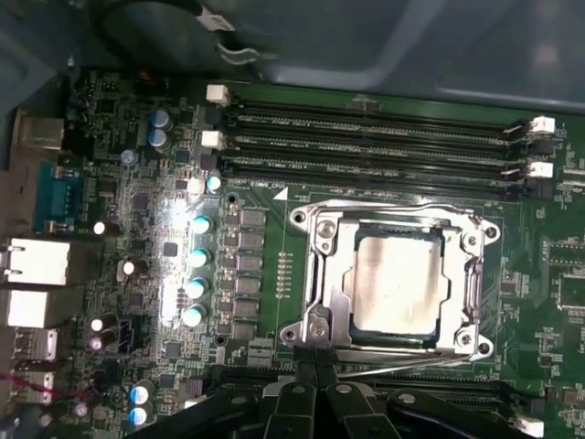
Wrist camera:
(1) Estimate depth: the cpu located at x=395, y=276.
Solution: 16.8 cm
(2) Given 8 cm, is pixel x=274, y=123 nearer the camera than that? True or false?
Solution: False
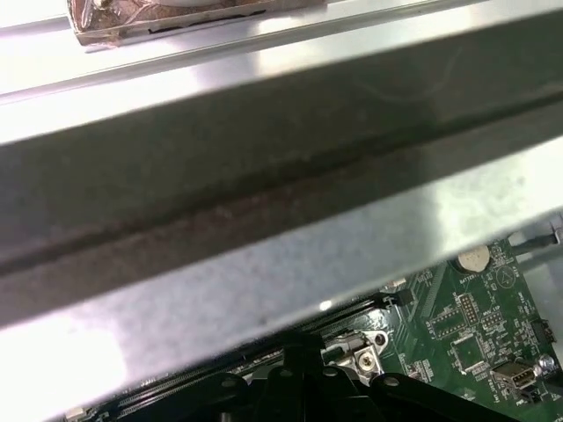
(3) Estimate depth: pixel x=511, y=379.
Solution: 17.7 cm
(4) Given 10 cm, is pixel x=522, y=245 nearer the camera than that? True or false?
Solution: False
